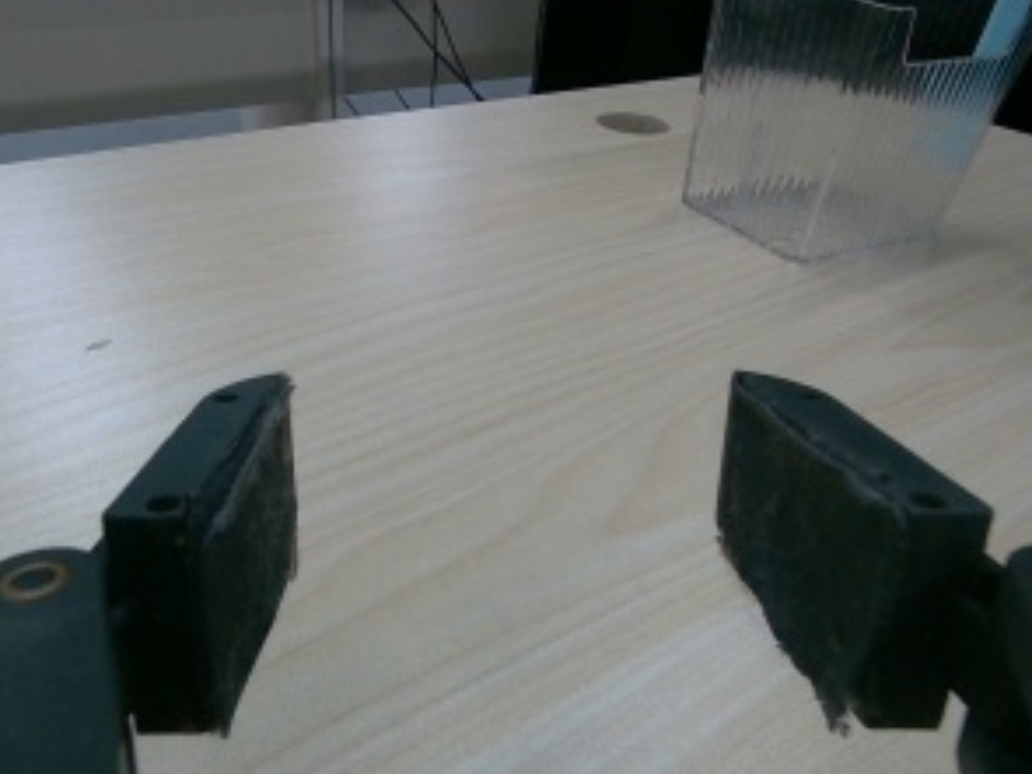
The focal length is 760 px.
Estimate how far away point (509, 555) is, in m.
0.192
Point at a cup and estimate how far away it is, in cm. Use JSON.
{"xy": [855, 92], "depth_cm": 29.3}
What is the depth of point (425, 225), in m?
0.352
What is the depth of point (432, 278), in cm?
30.9
